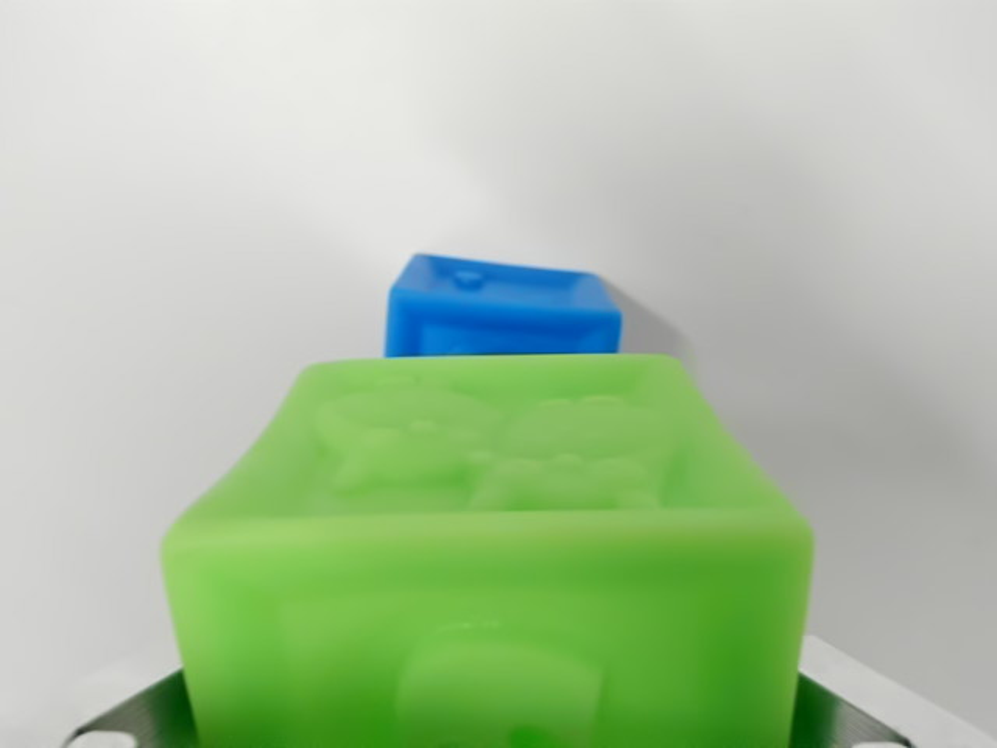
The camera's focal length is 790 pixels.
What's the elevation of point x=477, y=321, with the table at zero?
Approximately 5.0 centimeters
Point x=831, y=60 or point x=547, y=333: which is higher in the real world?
Point x=547, y=333
